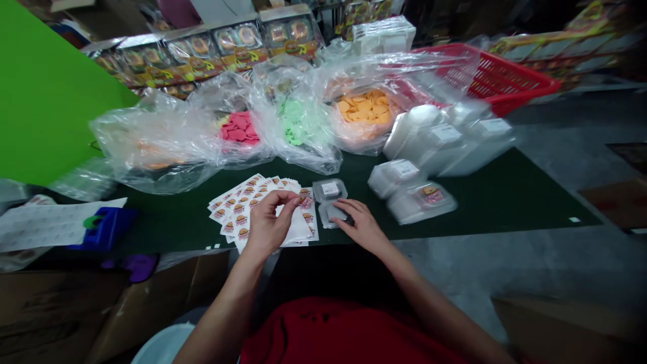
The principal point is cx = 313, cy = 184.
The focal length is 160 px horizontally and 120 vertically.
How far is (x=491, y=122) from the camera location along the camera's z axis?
311mm

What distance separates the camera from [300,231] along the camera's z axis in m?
0.41

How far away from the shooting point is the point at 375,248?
30.7cm

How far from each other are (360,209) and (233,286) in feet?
0.93

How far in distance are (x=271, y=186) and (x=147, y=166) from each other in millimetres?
490

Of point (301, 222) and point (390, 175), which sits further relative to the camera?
point (301, 222)

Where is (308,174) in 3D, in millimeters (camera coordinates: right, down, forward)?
(-18, -45, 540)

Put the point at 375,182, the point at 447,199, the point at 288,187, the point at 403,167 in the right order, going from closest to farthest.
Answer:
the point at 447,199
the point at 403,167
the point at 375,182
the point at 288,187

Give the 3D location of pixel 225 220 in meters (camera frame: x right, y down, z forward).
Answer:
(-0.258, 0.139, 0.465)

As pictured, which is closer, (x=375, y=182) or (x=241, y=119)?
(x=375, y=182)

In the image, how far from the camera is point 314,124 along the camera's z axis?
500mm

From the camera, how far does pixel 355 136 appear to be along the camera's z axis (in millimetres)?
508

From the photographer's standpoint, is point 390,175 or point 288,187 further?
point 288,187

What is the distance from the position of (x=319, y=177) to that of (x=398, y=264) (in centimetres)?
35.6

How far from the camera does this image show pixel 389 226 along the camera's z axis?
107.4 centimetres

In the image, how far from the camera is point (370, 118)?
57.8cm

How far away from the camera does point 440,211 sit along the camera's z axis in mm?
305

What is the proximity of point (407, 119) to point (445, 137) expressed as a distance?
11.5 cm

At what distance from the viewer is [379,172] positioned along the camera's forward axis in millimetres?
381

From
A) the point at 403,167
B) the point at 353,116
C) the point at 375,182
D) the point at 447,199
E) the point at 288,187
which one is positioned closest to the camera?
the point at 447,199

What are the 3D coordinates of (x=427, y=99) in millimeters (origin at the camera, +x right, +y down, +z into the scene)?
(302, -301, 429)

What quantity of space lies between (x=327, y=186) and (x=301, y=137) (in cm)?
21.0

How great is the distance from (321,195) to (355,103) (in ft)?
1.80
